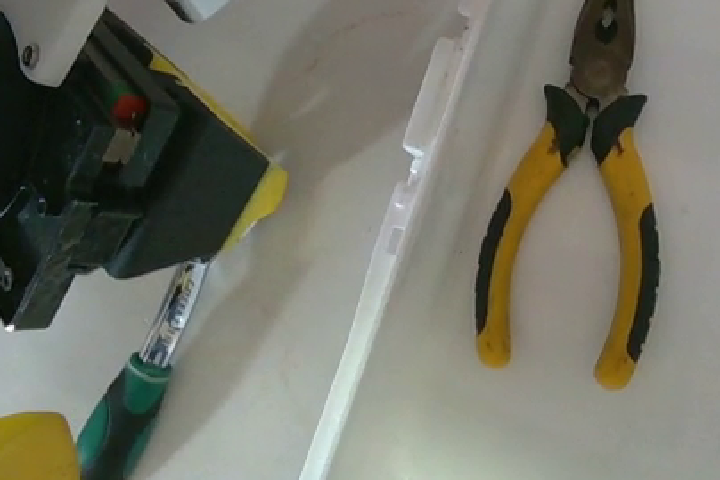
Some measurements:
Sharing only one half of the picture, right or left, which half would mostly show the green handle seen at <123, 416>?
Left.
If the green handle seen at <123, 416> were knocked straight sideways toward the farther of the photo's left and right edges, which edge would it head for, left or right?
Right.
